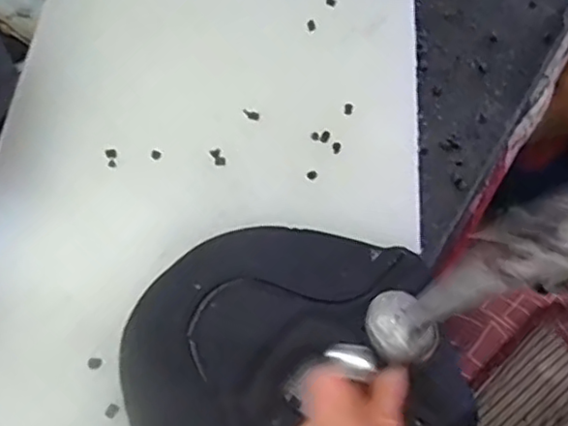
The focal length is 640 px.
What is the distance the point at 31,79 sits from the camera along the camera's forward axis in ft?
1.367

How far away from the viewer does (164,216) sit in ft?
1.213

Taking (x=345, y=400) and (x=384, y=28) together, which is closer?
(x=345, y=400)

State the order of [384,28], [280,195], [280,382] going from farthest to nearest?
[384,28]
[280,195]
[280,382]

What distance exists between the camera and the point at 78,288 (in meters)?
0.353

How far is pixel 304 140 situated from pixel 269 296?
10.5 centimetres

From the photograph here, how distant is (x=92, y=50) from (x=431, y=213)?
0.242 metres

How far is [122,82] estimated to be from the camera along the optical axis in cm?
41.6

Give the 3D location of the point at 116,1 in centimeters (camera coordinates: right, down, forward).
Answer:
(-11.3, -14.4, 44.7)

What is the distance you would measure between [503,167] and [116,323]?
28.5 centimetres

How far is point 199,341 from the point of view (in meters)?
0.326

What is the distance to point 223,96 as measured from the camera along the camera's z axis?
40.6 centimetres

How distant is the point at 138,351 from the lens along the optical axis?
33.3 cm

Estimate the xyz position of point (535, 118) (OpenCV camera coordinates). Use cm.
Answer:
(19.0, -7.1, 46.6)

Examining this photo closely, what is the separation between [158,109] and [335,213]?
0.130m

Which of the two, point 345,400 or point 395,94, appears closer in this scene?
point 345,400

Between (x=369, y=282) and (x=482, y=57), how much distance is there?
0.204 m

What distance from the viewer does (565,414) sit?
427 mm

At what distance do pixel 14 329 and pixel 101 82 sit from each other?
0.158m

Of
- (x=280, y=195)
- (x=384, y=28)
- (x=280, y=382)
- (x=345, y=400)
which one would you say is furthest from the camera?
(x=384, y=28)

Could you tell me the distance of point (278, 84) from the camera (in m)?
0.407

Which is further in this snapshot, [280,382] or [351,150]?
[351,150]

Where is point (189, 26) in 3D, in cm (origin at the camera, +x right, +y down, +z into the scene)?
(-6.3, -12.5, 43.6)
